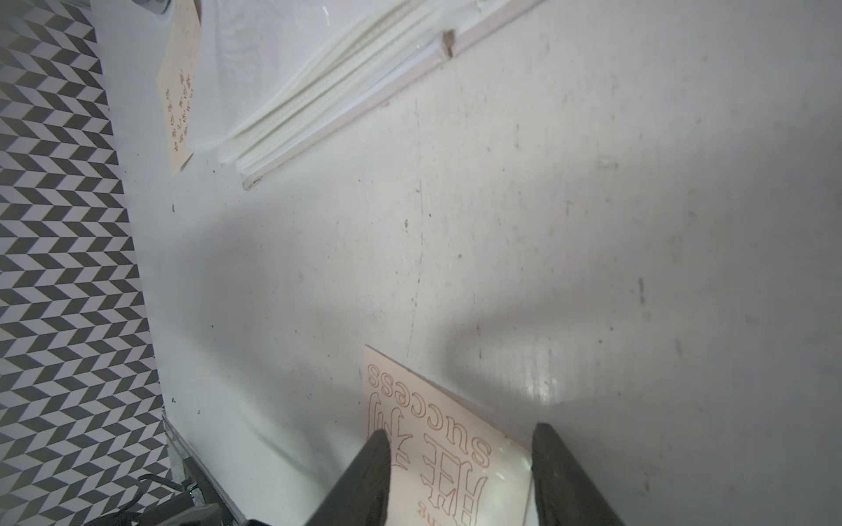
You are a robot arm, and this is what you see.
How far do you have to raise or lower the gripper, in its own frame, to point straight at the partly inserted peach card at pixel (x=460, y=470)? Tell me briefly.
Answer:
It's 3.0 cm down in the gripper's frame.
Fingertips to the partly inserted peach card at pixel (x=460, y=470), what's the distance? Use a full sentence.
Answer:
Measured at the fingertips, my distance to the partly inserted peach card at pixel (x=460, y=470) is 3.2 cm.
